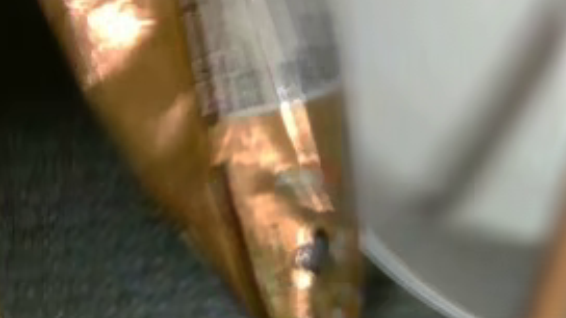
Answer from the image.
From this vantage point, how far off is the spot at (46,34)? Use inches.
Approx. 5.1 in

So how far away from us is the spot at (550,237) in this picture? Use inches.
Approx. 5.9 in

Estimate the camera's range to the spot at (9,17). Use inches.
Approx. 5.0 in

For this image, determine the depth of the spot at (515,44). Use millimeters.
Approx. 145 mm

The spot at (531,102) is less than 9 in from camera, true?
Yes

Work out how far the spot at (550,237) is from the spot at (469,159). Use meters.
Approx. 0.028 m

